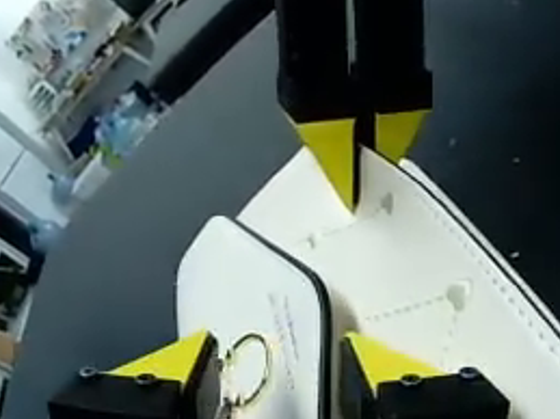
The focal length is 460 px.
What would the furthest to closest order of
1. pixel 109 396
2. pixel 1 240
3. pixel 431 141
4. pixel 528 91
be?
pixel 1 240, pixel 431 141, pixel 528 91, pixel 109 396

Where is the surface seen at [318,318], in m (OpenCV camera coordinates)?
(0.012, 0.033, 0.134)

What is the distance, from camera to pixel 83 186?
393.5 cm

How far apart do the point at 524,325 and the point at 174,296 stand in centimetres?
27.3

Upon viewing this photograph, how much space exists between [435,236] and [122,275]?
14.15 inches

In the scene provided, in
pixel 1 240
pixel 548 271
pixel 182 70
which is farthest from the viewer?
pixel 1 240

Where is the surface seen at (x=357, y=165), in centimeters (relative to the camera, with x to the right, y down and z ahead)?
(2.8, -1.6, 16.2)

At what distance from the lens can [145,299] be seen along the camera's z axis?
1.178 feet

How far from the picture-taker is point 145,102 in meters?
4.12

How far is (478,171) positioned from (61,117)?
194.32 inches

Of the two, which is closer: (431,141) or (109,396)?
(109,396)

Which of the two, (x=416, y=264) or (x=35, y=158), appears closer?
(x=416, y=264)

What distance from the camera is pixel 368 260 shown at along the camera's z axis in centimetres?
15.0

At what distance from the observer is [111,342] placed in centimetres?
35.7

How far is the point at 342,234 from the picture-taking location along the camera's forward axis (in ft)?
0.54

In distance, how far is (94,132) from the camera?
4359 mm

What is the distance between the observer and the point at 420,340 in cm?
12.0

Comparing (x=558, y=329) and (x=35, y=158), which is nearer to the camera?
(x=558, y=329)

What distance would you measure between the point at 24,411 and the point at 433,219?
47.9 centimetres

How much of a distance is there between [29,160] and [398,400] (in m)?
4.82

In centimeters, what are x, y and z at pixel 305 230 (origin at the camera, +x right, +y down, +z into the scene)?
(1.0, 0.8, 18.3)

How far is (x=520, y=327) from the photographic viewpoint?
0.306ft

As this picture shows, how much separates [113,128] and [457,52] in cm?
382.3
